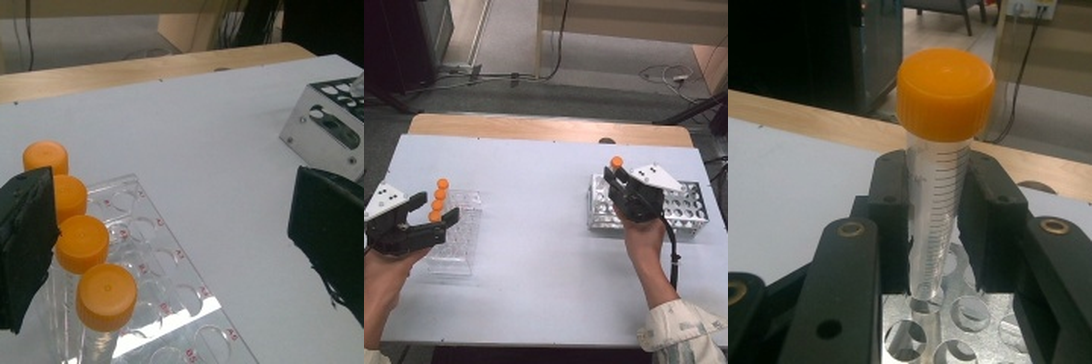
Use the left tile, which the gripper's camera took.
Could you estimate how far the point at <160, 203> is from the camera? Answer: 30.4 centimeters
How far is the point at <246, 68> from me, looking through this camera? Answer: 54.6 centimeters
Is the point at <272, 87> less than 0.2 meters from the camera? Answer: no
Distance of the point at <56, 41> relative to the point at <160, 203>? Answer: 202.0 centimeters
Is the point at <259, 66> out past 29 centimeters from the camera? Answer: yes
